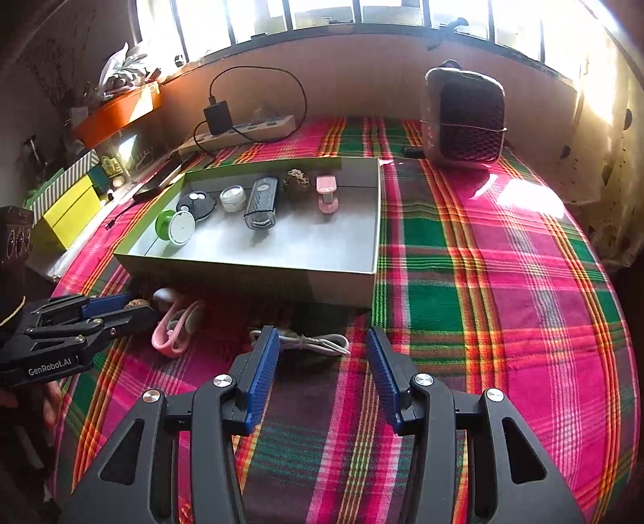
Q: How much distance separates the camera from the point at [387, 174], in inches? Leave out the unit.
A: 10.5
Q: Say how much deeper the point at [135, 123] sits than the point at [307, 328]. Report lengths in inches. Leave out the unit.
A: 9.3
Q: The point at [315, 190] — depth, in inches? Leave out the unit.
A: 9.8
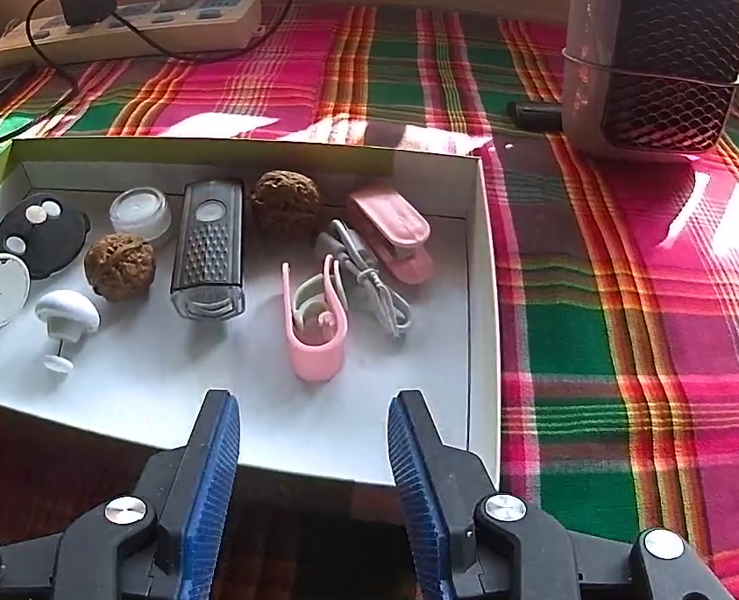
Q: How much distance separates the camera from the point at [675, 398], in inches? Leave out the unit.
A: 7.3
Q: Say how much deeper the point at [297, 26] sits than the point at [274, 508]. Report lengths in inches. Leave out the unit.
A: 10.3
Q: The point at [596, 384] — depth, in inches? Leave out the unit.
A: 7.6
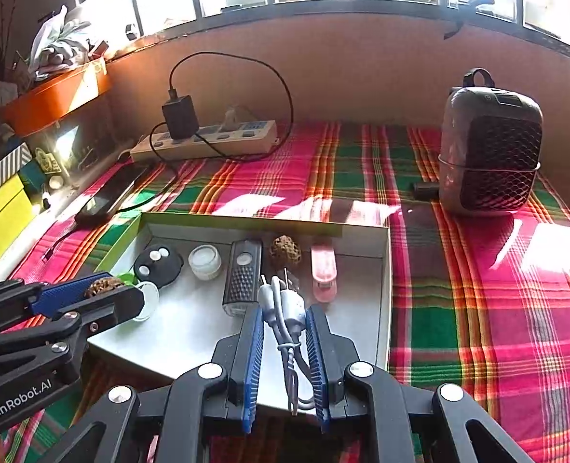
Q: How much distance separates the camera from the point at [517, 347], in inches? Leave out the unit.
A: 6.3
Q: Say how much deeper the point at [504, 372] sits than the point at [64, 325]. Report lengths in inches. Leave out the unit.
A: 2.0
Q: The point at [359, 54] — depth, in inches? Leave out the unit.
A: 15.8
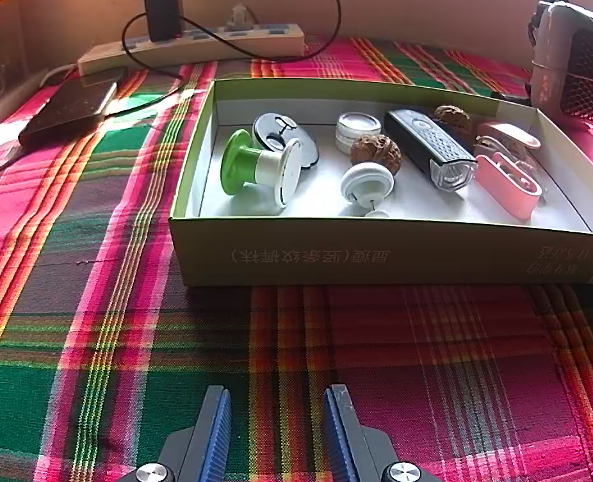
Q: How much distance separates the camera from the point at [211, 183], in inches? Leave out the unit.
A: 8.1
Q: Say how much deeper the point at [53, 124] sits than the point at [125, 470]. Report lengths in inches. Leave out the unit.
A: 6.2
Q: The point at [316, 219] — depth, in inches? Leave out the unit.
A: 5.3
